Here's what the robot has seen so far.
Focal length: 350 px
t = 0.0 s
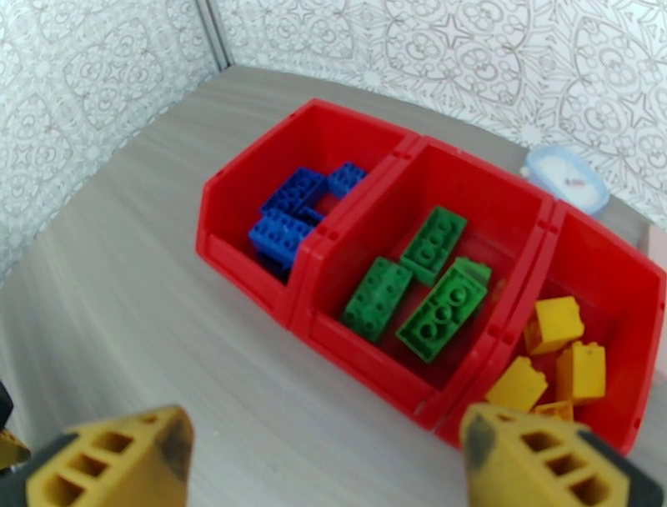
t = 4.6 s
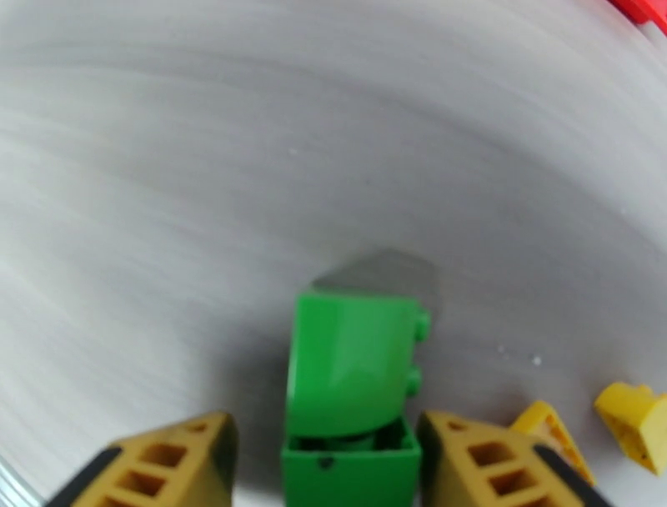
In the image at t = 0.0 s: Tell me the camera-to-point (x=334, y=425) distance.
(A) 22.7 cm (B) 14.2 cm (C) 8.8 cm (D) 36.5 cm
A
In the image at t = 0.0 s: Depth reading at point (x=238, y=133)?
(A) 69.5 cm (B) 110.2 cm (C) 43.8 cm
C
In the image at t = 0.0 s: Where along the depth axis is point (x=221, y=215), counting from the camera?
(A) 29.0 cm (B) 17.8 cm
A
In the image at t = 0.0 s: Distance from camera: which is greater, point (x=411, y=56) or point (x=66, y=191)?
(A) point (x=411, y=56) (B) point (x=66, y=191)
B
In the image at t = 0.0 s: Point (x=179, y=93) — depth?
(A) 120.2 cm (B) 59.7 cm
B
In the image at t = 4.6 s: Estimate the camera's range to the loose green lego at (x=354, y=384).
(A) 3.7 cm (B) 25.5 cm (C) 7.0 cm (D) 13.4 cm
C
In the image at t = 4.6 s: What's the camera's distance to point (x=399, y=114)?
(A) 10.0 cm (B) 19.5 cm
A
